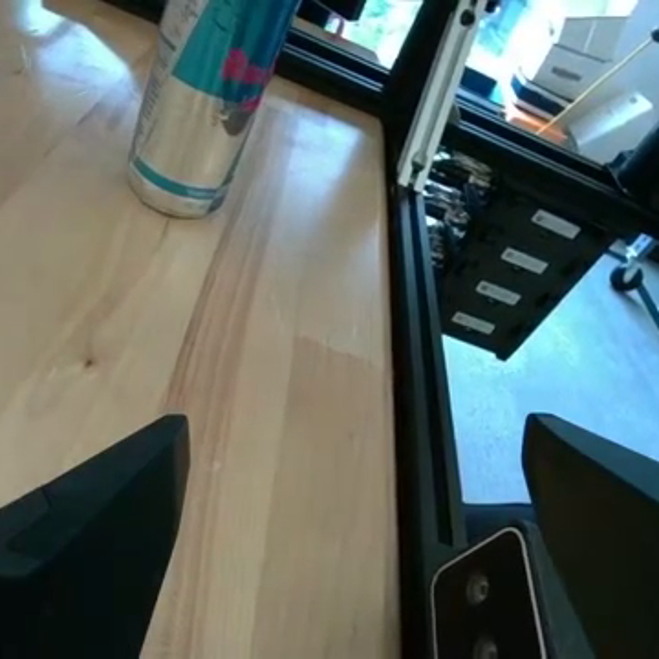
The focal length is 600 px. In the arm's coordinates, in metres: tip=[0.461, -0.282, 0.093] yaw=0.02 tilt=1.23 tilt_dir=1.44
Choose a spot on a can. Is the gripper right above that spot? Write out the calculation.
Can: pixel (222, 35)
Going straight down, the gripper lands at: (200, 635)
Gap right in the image ≈ -0.045 m (measured in the arm's xy plane; from this camera angle, the point appears right of the landing spot)
Gap up in the image ≈ 0.199 m
Image right, in the arm's axes = (cos(yaw), sin(yaw)) = (cos(0.02), sin(0.02)) = (1.000, 0.020)
Image up, in the arm's axes = (-sin(yaw), cos(yaw)) = (-0.020, 1.000)
Move = gap right * image right + gap up * image up = -0.045 * (1.000, 0.020) + 0.199 * (-0.020, 1.000) = (-0.049, 0.198) m
Goal = tip + move = (0.461, -0.282) + (-0.049, 0.198) = (0.412, -0.084) m
Distance to move = sqrt((-0.049)^2 + 0.198^2) = 0.204 m
Lined up (within 0.02 m)? 0.204 >= 0.02, so no
